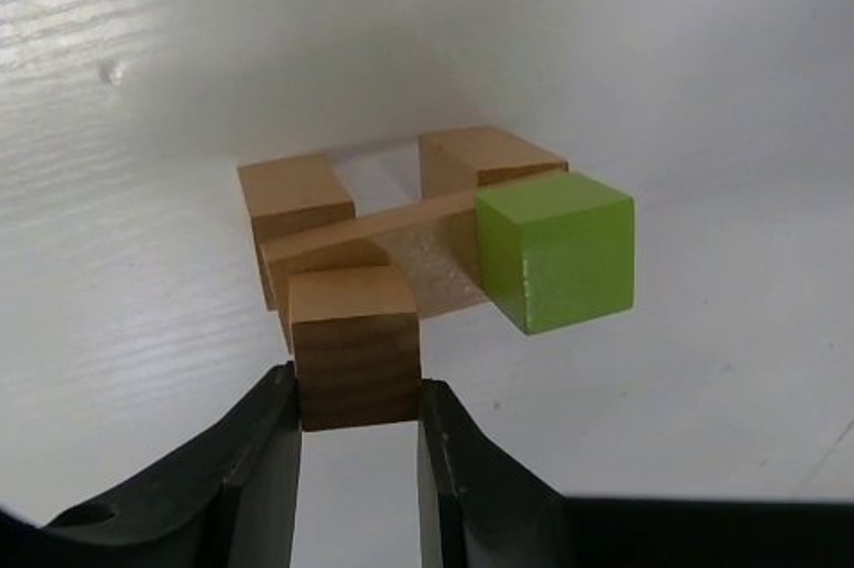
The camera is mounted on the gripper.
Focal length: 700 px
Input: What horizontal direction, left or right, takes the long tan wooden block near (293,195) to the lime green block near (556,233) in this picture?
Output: right
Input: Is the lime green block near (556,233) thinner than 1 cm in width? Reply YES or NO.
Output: NO
